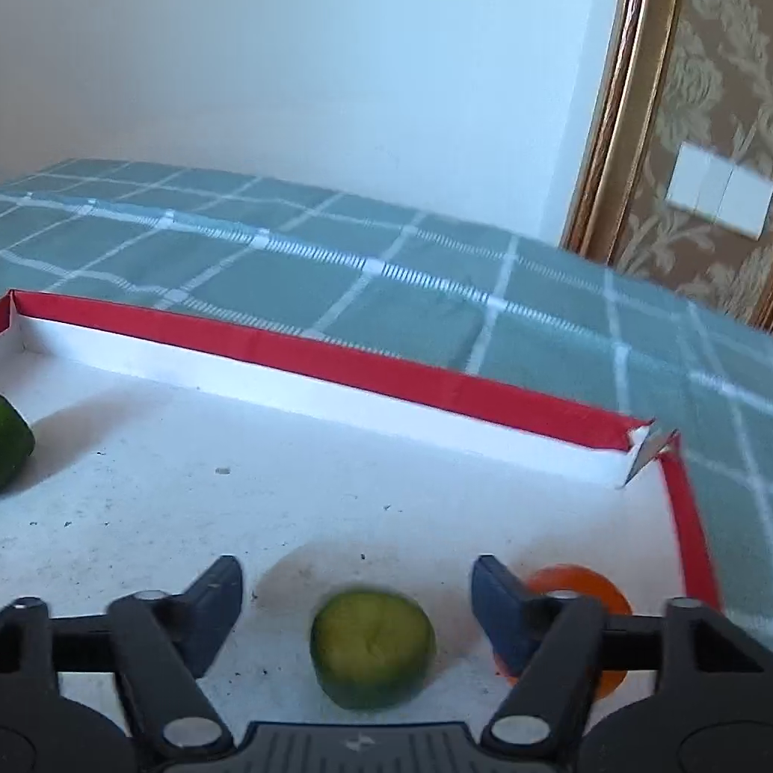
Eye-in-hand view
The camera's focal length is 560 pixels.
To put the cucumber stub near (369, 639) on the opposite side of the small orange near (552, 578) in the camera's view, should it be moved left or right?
right
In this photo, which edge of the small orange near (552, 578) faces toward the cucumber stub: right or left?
left
